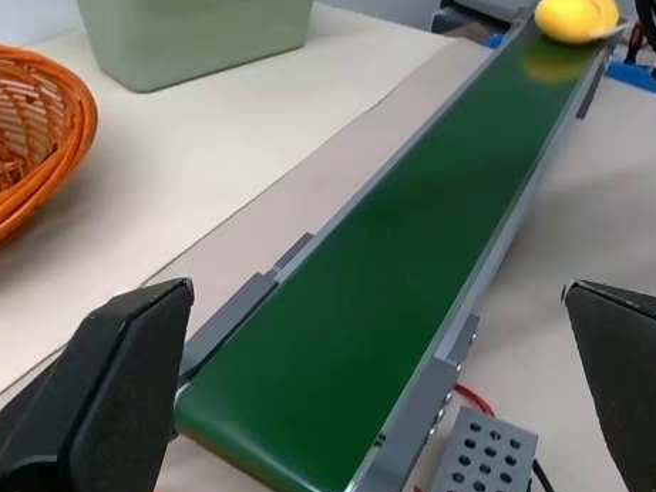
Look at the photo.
> i need the depth for the spot at (631, 472)
Give it in inches. Just the number.
3.2
> i need the depth for the spot at (189, 396)
Give it in inches. Just the number.
9.0
> i need the depth for the spot at (389, 337)
Give it in inches. Just the number.
10.2
